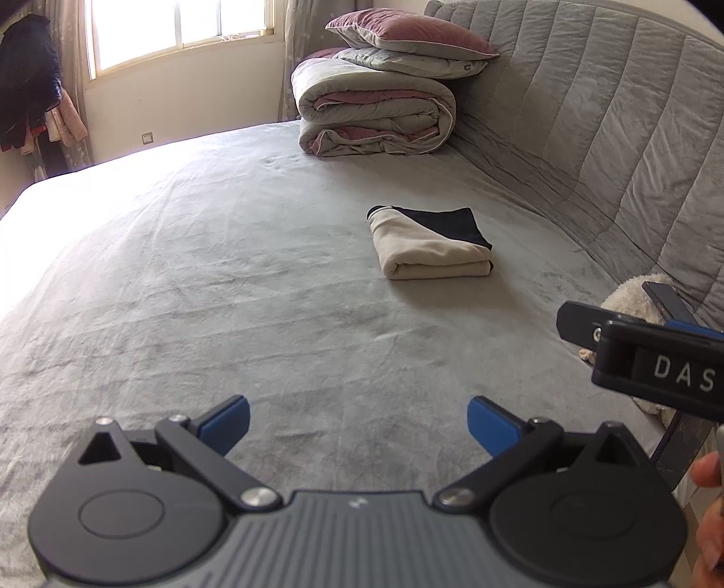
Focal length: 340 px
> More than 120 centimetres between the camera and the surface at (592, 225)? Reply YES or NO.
NO
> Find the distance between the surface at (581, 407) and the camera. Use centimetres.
35.6 centimetres
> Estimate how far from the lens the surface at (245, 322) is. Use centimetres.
44.6 centimetres
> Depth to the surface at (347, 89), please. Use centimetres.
81.5 centimetres
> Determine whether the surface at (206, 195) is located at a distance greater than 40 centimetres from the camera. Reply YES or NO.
YES
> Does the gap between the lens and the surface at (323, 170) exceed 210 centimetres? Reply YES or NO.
NO
